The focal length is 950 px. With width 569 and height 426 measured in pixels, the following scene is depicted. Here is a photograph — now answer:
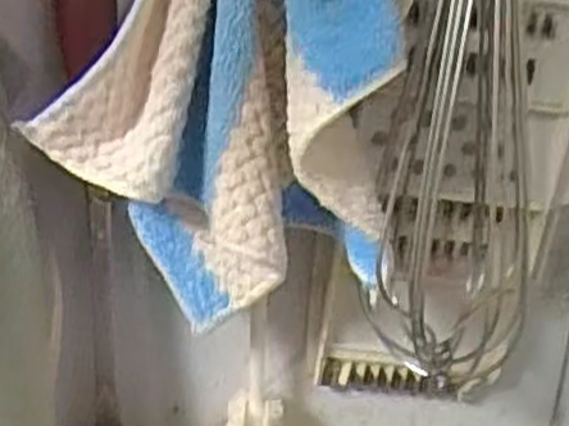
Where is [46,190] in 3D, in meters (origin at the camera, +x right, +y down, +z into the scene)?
(-0.100, -0.009, 0.398)

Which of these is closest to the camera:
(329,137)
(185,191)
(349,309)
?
(329,137)

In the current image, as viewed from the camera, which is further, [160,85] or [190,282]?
[190,282]

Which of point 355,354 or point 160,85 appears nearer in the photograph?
point 160,85

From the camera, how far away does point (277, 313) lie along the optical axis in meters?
0.47

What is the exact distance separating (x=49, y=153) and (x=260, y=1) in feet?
0.34

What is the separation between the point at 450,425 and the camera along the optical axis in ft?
1.65

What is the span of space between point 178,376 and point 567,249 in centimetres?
19.9

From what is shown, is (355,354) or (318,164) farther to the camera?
(355,354)

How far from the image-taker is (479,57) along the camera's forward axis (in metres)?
0.40

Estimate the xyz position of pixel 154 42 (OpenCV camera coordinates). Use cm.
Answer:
(-5.0, -6.5, 36.9)

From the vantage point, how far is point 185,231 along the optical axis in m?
0.42

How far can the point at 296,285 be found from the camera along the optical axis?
46.0 cm

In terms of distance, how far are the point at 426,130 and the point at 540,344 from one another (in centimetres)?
14.1

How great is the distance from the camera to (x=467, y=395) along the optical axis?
490 millimetres

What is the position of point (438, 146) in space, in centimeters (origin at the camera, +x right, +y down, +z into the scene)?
(6.5, -2.8, 41.1)

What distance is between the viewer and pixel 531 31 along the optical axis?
393 millimetres

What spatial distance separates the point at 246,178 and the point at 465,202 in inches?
4.48

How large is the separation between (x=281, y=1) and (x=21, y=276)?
0.521ft

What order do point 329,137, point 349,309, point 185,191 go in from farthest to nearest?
point 349,309 → point 185,191 → point 329,137

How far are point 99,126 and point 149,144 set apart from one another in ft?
0.07

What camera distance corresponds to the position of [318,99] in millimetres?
348

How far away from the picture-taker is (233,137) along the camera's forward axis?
0.37m
